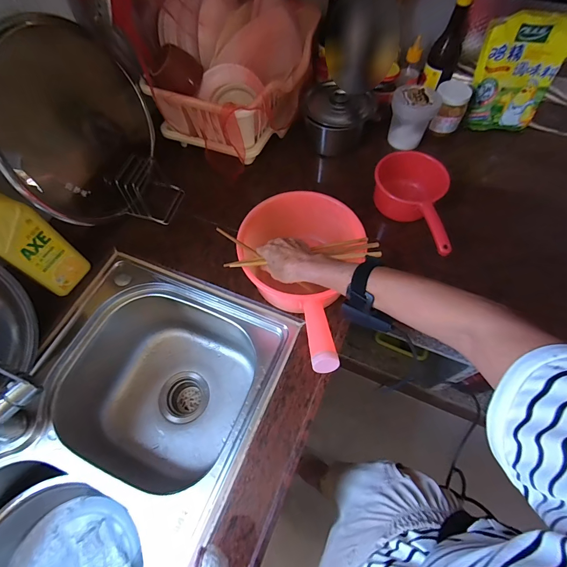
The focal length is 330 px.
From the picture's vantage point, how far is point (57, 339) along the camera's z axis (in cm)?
60.8

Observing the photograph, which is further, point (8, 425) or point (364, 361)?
point (364, 361)

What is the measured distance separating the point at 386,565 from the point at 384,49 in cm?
96.8

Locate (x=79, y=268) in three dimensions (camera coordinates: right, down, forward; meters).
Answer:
(-0.392, -0.030, 0.634)

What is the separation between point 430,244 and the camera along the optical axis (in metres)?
0.661

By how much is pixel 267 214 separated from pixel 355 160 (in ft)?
1.016

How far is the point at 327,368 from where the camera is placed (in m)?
0.436

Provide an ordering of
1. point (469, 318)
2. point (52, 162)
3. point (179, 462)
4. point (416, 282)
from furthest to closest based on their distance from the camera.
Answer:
1. point (52, 162)
2. point (179, 462)
3. point (416, 282)
4. point (469, 318)

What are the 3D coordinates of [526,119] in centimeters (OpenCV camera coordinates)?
(60.3, -40.6, 81.7)

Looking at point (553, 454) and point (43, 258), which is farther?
point (43, 258)

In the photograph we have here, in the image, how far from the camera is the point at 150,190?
29.56 inches

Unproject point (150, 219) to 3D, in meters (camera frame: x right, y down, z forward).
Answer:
(-0.283, -0.137, 0.703)

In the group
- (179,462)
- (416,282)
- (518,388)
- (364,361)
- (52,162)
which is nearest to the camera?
(518,388)

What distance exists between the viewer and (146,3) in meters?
0.659

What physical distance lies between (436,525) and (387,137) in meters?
0.782

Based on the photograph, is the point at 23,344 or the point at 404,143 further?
the point at 404,143

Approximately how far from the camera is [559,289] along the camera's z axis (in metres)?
0.651

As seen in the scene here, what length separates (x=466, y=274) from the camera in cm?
64.2

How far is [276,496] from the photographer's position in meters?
0.473

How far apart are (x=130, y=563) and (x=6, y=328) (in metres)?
0.470

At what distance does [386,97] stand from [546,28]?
1.079 feet

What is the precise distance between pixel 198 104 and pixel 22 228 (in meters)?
0.394

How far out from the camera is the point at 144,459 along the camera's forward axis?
2.127 ft
